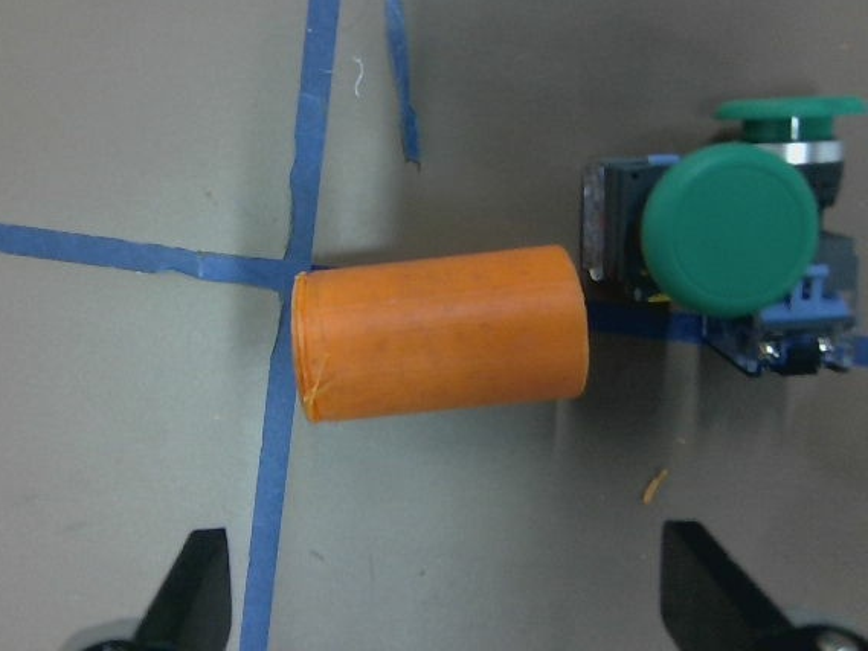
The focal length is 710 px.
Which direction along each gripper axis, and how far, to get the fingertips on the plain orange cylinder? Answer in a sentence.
In the end effector's own frame, reaching the plain orange cylinder takes a move of 0.3 cm to the right, 4.1 cm up and 3.8 cm forward.
